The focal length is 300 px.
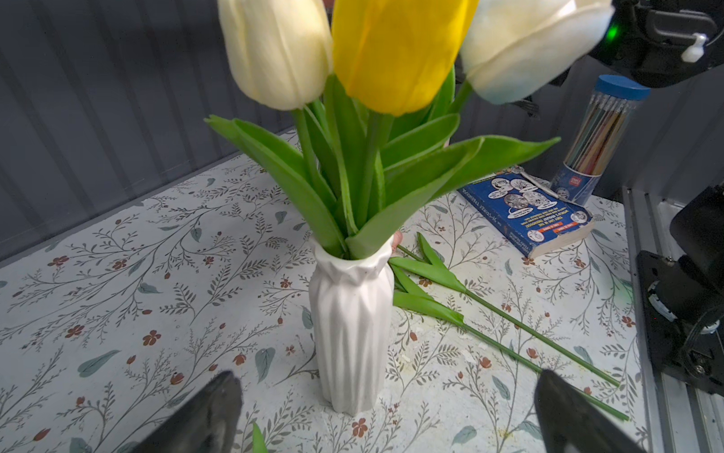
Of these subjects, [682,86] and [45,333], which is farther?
[682,86]

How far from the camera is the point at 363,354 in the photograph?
8.58 inches

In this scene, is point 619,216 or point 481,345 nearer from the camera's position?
point 481,345

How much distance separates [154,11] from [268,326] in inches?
18.54

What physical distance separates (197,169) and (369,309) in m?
0.55

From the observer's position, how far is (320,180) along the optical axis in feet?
0.49

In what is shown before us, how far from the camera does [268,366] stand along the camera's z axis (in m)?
0.32

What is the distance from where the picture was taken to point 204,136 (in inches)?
23.77

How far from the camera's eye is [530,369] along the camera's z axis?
0.31m

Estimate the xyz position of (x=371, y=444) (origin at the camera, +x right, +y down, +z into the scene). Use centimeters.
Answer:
(1.0, 17.5, 26.7)

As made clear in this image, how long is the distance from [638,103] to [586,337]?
314mm

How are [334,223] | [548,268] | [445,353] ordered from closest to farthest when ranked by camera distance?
[334,223]
[445,353]
[548,268]

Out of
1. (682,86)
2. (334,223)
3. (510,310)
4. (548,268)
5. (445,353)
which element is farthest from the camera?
(682,86)

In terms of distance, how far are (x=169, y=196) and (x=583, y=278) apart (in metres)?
0.65

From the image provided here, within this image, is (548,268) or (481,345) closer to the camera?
(481,345)

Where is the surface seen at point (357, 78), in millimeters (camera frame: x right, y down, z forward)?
(-1, -36, 78)

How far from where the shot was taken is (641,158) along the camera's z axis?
53.6 cm

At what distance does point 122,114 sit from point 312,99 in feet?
1.73

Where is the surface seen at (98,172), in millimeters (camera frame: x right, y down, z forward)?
(-397, -77, 490)

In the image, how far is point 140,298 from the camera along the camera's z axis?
37.6 cm

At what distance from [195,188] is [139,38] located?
0.717 ft

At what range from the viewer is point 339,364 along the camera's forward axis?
0.746 feet

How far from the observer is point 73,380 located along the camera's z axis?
310 millimetres
